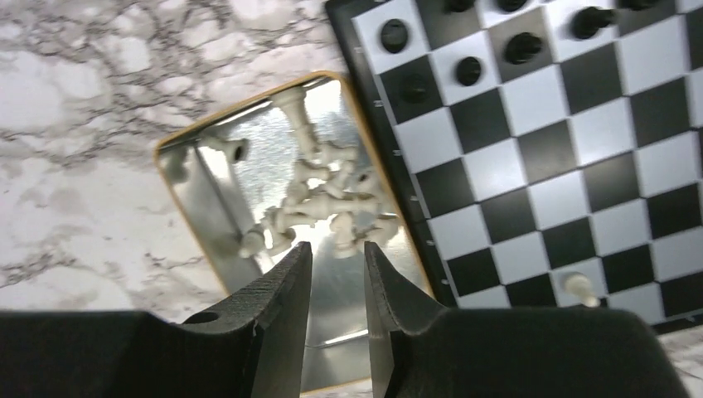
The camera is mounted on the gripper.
1. How far does the arm still need to advance before the fingertips are even with the silver metal tray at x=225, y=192?
A) 8.6cm B) 67.3cm C) 33.9cm D) 17.1cm
A)
2. How far does the arm still need to advance before the fingertips are even with the board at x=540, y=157?
A) 13.3cm B) 23.4cm C) 41.0cm D) 7.6cm
D)
3. Tell me which way, left or right, the TCP should go for the board.
A) right B) left
A)
4. Sideways, where's the silver metal tray compared to the fingertips?
A) 8.2cm to the left B) 8.2cm to the right
A)
